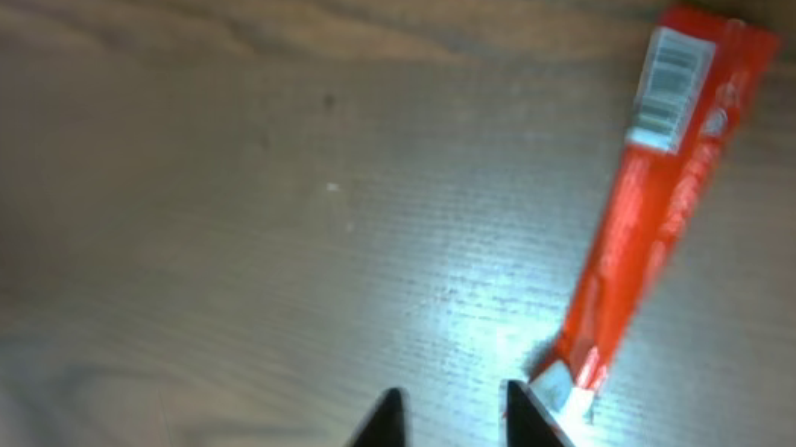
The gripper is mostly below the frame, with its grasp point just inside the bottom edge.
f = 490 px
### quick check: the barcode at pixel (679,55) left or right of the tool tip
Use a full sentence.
To grasp the barcode at pixel (679,55), the jaws have to slide right.

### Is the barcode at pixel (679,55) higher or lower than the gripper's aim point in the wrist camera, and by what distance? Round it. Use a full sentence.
The up/down offset of the barcode at pixel (679,55) from the tool axis, in the tool frame, is 6 centimetres up.

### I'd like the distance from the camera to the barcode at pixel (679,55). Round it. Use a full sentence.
The distance between the camera and the barcode at pixel (679,55) comes out to 15 centimetres.

